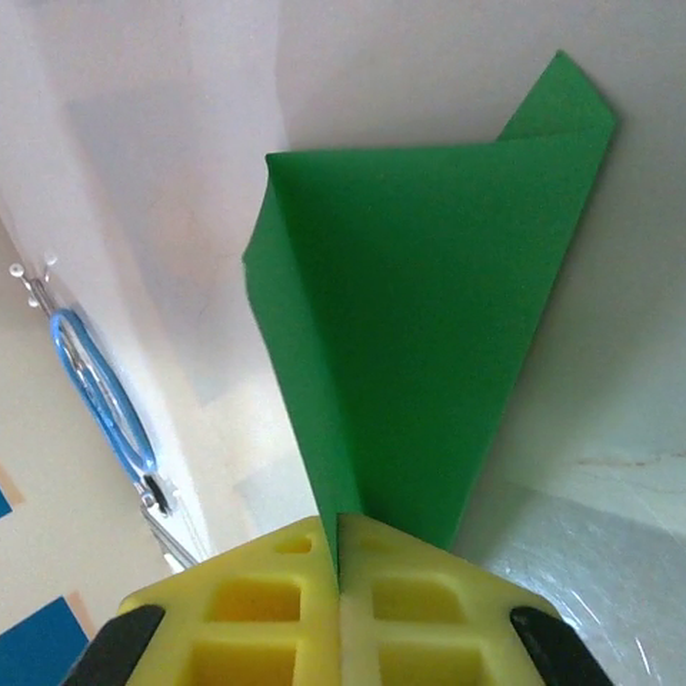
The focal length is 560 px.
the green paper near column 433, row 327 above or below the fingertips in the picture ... Above.
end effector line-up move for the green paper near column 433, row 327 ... 0.8 inches to the right, then 1.0 inches up.
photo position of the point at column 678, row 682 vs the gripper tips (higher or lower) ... Lower.
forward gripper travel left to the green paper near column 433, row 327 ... 1.3 inches.
